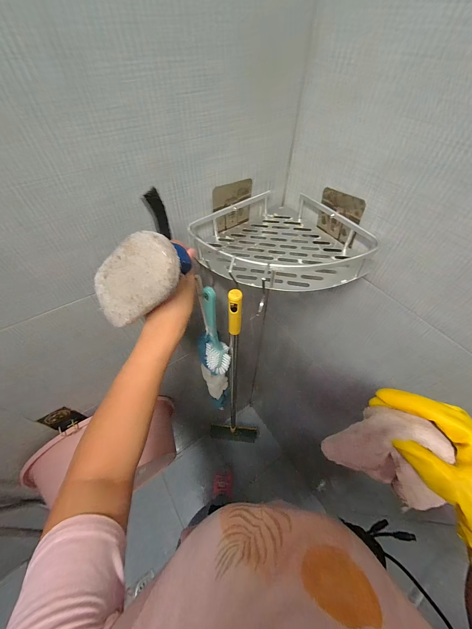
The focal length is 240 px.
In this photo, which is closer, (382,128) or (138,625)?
(138,625)

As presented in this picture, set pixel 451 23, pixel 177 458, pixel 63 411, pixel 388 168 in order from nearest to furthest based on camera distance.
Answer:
pixel 451 23 → pixel 388 168 → pixel 63 411 → pixel 177 458

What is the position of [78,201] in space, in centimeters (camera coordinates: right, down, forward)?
(-18.0, -12.9, 27.2)

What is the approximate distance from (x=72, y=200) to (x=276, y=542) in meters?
0.43

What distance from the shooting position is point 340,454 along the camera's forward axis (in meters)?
0.29

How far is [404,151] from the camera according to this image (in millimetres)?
266

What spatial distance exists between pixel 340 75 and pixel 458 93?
13.7 centimetres

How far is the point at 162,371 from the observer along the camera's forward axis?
0.31 metres

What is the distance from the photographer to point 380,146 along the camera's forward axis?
0.28 m

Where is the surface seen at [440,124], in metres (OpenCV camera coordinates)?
(0.200, -0.185, 0.233)

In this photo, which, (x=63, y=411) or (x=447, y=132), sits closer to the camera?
(x=447, y=132)

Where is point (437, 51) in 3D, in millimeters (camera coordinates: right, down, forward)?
(181, -236, 215)

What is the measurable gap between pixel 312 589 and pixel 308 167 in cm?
50.9

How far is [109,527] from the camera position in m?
0.23

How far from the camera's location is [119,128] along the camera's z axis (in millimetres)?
247

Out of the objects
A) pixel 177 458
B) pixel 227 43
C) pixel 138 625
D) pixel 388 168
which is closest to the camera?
pixel 138 625

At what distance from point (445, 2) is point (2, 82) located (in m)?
0.37

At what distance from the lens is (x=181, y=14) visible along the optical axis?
0.22 metres

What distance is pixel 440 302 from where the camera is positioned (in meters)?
0.30

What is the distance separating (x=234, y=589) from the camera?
0.672 ft

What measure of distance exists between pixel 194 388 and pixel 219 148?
1.20 metres

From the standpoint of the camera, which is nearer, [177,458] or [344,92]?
[344,92]
